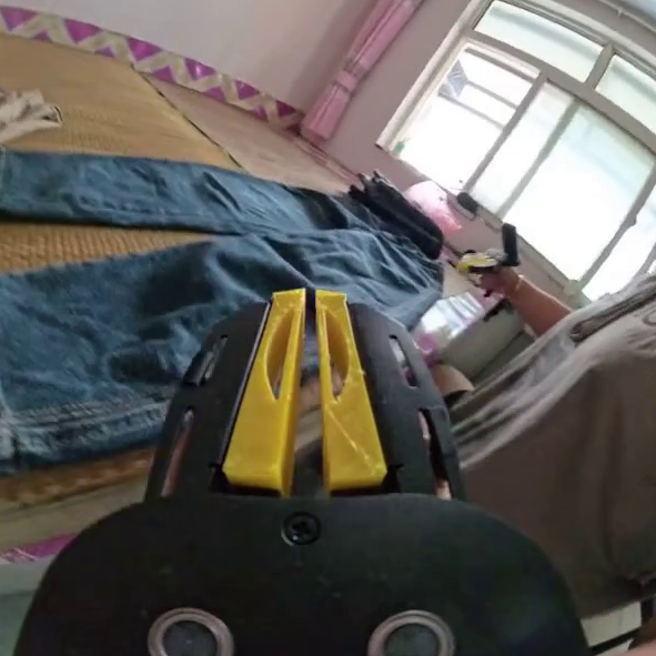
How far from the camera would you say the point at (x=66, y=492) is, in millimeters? Approximately 141 mm.
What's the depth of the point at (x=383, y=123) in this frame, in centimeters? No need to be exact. Its depth is about 226 cm.
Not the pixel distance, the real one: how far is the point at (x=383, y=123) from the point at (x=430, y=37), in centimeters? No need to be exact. I'd say 92 cm.
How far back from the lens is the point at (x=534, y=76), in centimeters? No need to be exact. It's roughly 160 cm from the lens.
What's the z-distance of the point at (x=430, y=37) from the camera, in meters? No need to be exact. That's 1.82 m.
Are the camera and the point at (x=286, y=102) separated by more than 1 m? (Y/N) Y
